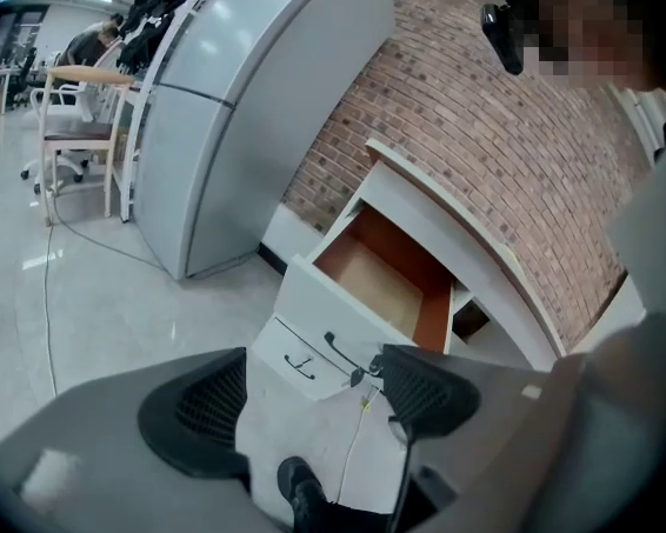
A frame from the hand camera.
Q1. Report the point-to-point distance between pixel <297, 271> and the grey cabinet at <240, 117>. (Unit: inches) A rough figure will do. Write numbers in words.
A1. Twenty inches

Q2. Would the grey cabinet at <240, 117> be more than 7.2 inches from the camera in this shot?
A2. Yes

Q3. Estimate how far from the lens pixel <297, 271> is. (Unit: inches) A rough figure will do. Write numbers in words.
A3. Eight inches

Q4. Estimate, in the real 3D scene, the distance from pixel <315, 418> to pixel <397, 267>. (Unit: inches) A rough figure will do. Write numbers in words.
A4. Twenty-four inches

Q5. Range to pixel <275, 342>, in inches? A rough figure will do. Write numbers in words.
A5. Twenty inches

